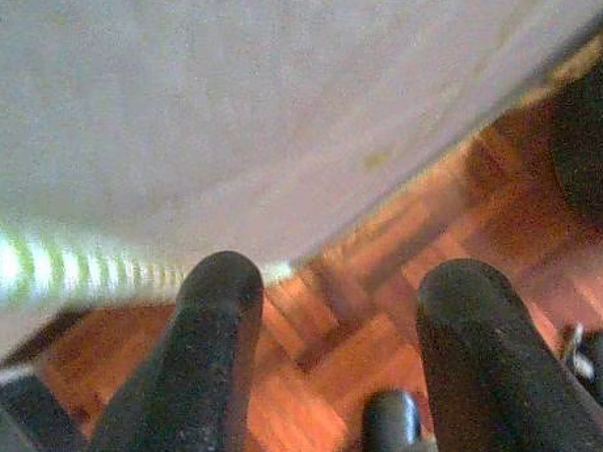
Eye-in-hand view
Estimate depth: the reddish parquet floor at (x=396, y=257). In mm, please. 690 millimetres
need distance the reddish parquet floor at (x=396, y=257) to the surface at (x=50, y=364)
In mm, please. 480 millimetres
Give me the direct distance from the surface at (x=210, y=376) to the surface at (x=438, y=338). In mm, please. 42 millimetres
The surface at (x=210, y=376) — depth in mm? 63 millimetres
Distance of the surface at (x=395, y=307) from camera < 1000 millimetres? Yep
